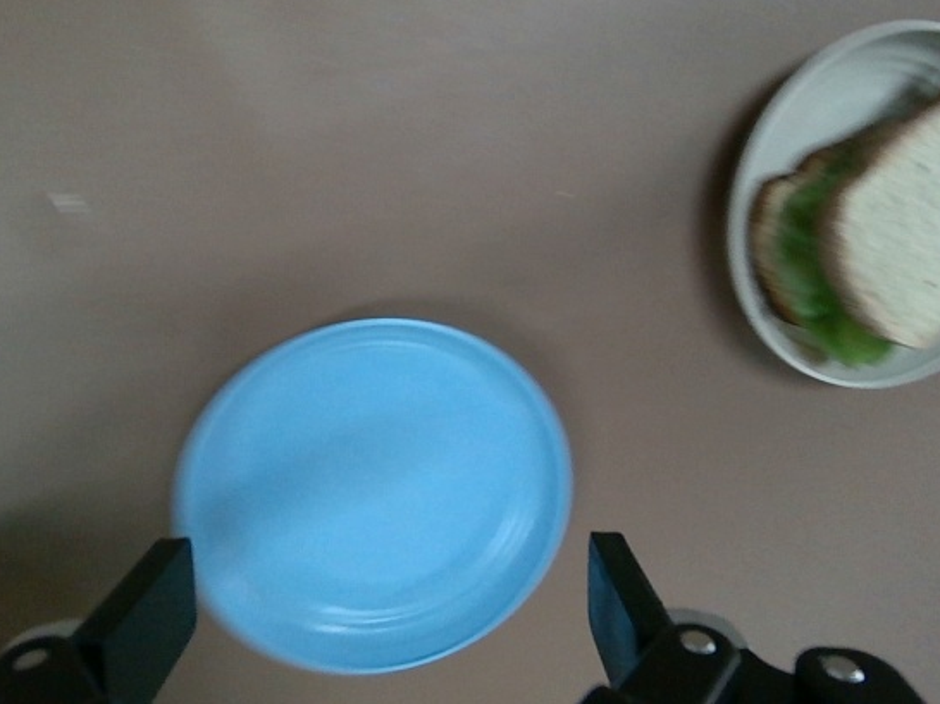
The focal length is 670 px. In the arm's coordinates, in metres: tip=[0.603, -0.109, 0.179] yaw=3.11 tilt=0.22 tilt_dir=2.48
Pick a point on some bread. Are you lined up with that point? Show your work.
Bread: pixel (901, 234)
Spot straight below the gripper: (354, 351)
Offset right in the image ≈ 0.277 m
Offset up in the image ≈ 0.050 m
Image right, in the arm's axes = (cos(yaw), sin(yaw)) = (cos(3.11), sin(3.11)) = (-1.000, 0.032)
Image up, in the arm's axes = (-sin(yaw), cos(yaw)) = (-0.032, -1.000)
Move = offset right · image right + offset up · image up = 0.277 · (-1.000, 0.032) + 0.050 · (-0.032, -1.000) = (-0.279, -0.041) m
New position = tip + move = (0.603, -0.109) + (-0.279, -0.041) = (0.324, -0.150) m
Length of the move = √((-0.279)² + (-0.041)²) = 0.282 m
Lined up (within 0.02 m)? 0.282 ≥ 0.02, so no
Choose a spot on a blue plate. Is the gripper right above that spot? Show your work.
Blue plate: pixel (372, 481)
Spot straight below the gripper: (354, 351)
Offset right in the image ≈ 0.006 m
Offset up in the image ≈ -0.075 m
Image right, in the arm's axes = (cos(yaw), sin(yaw)) = (cos(3.11), sin(3.11)) = (-1.000, 0.032)
Image up, in the arm's axes = (-sin(yaw), cos(yaw)) = (-0.032, -1.000)
Move = offset right · image right + offset up · image up = 0.006 · (-1.000, 0.032) + (-0.075) · (-0.032, -1.000) = (-0.004, 0.075) m
New position = tip + move = (0.603, -0.109) + (-0.004, 0.075) = (0.599, -0.034) m
Length of the move = √((-0.004)² + 0.075²) = 0.075 m
Lined up (within 0.02 m)? 0.075 ≥ 0.02, so no
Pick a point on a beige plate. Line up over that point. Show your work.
Beige plate: pixel (889, 66)
Spot straight below the gripper: (354, 351)
Offset right in the image ≈ 0.298 m
Offset up in the image ≈ 0.136 m
Image right, in the arm's axes = (cos(yaw), sin(yaw)) = (cos(3.11), sin(3.11)) = (-1.000, 0.032)
Image up, in the arm's axes = (-sin(yaw), cos(yaw)) = (-0.032, -1.000)
Move = offset right · image right + offset up · image up = 0.298 · (-1.000, 0.032) + 0.136 · (-0.032, -1.000) = (-0.302, -0.126) m
New position = tip + move = (0.603, -0.109) + (-0.302, -0.126) = (0.301, -0.235) m
Length of the move = √((-0.302)² + (-0.126)²) = 0.327 m
Lined up to begin with (within 0.02 m)? 0.327 ≥ 0.02, so no
